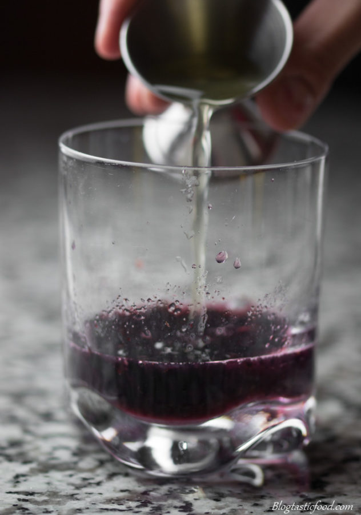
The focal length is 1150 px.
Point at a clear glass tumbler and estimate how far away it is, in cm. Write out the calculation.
Position in the image: (191, 294)
Edge pixels: (171, 128), (200, 474)
Size in pixels = sqrt((200 - 171)^2 + (474 - 128)^2) = 347 px
Real size: about 10.5 cm
Depth = focal length * real size / size in pixels = 1150 * 10.5 / 347 = 34.8 cm
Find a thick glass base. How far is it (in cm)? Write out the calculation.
Position in the image: (201, 438)
Edge pixels: (87, 426), (308, 440)
Size in pixels = sqrt((308 - 87)^2 + (440 - 426)^2) = 221 px
Real size: about 6.7 cm
Depth = focal length * real size / size in pixels = 1150 * 6.7 / 221 = 34.9 cm
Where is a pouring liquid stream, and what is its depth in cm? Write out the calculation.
Position in the image: (201, 210)
Edge pixels: (199, 335), (201, 102)
Size in pixels = sqrt((201 - 199)^2 + (335 - 102)^2) = 233 px
Real size: about 6.9 cm
Depth = focal length * real size / size in pixels = 1150 * 6.9 / 233 = 34.1 cm
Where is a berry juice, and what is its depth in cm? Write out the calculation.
Position in the image: (190, 361)
Edge pixels: (67, 361), (312, 363)
Size in pixels = sqrt((312 - 67)^2 + (363 - 361)^2) = 245 px
Real size: about 7.3 cm
Depth = focal length * real size / size in pixels = 1150 * 7.3 / 245 = 34.3 cm
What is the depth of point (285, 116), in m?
0.404
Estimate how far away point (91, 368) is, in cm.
35.6
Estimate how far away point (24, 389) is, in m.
0.413
